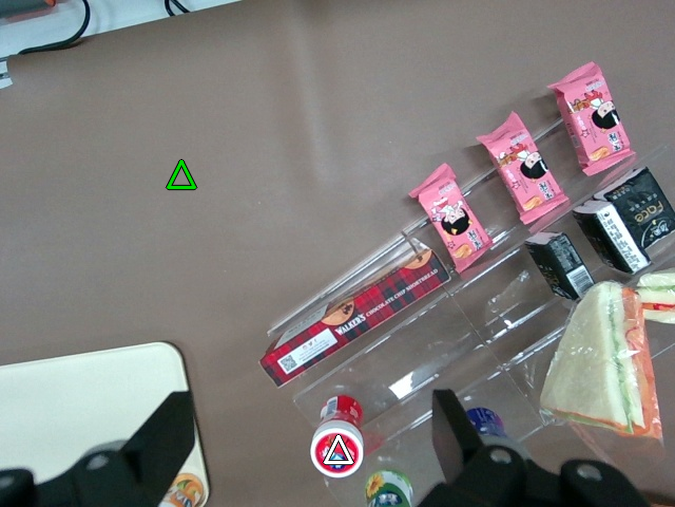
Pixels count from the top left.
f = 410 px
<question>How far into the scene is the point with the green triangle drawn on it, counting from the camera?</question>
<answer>Estimated at 0.580 m.</answer>
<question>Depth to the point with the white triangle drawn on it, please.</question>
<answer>Looks like 0.414 m.</answer>
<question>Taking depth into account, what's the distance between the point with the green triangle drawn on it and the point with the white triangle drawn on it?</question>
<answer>Around 0.420 m, point to point.</answer>
